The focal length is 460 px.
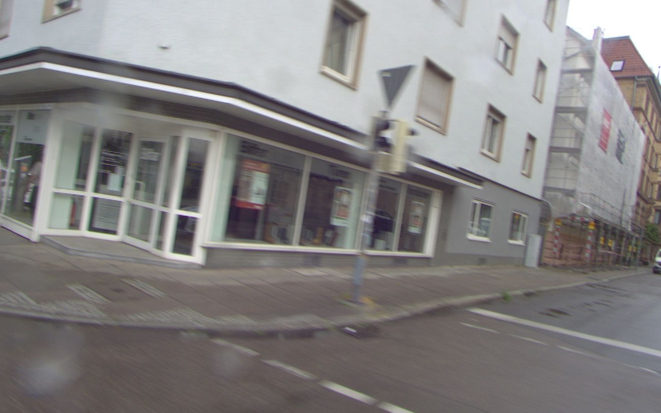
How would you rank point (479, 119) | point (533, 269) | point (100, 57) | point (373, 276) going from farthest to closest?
point (533, 269) → point (479, 119) → point (373, 276) → point (100, 57)

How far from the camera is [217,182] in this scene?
778cm

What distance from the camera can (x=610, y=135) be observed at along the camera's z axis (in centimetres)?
2723

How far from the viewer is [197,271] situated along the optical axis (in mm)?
7675

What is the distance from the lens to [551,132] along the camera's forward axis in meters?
21.9

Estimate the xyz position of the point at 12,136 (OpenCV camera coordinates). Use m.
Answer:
(-7.35, -1.54, 10.62)

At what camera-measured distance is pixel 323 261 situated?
10343mm

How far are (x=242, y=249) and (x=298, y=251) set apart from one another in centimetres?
146

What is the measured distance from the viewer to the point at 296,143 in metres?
9.19

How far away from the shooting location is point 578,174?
2684 centimetres

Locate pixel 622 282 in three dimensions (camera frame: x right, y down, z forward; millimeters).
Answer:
(13736, 3420, 21850)

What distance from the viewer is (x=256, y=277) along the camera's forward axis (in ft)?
26.5

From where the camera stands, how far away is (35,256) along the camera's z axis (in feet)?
23.5

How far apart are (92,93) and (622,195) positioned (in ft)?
115

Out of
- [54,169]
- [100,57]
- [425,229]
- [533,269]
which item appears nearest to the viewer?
[100,57]

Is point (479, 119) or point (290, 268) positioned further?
point (479, 119)

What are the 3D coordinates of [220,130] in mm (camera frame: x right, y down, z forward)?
(-1844, -1219, 7741)

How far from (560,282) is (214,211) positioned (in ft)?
42.8

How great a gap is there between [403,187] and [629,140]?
27942 mm

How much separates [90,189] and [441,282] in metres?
7.94

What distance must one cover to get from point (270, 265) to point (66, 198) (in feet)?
13.1

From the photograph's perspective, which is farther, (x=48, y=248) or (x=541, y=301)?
(x=541, y=301)

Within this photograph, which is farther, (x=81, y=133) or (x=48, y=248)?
(x=81, y=133)
